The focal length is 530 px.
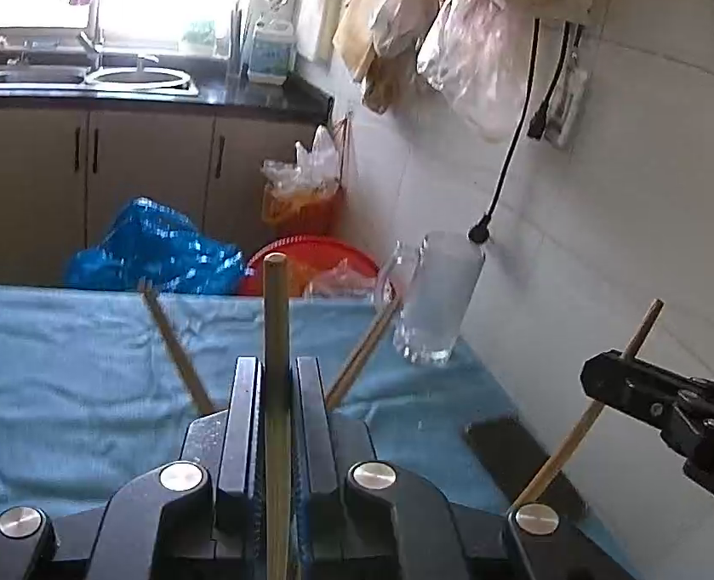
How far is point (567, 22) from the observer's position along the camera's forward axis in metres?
0.657

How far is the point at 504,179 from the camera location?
2.702ft

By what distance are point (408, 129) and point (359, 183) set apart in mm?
270

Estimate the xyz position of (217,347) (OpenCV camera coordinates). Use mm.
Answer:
(-160, 68, 590)

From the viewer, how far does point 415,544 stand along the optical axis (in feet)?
0.229

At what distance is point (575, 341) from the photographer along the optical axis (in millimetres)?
700

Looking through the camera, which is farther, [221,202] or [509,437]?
[221,202]

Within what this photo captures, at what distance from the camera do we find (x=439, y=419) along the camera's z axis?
0.578m

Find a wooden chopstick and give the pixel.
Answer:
[276,318]

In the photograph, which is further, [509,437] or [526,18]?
[526,18]

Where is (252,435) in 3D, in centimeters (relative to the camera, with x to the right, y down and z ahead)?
(-1.9, 2.8, 9.7)

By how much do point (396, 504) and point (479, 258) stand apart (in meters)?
0.564

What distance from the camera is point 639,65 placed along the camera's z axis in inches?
22.07

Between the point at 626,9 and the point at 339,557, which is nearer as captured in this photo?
the point at 339,557

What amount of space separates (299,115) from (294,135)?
0.065m

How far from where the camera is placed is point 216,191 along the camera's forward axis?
59.46 inches

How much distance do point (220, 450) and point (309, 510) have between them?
23mm

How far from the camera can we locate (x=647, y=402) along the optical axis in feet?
0.572
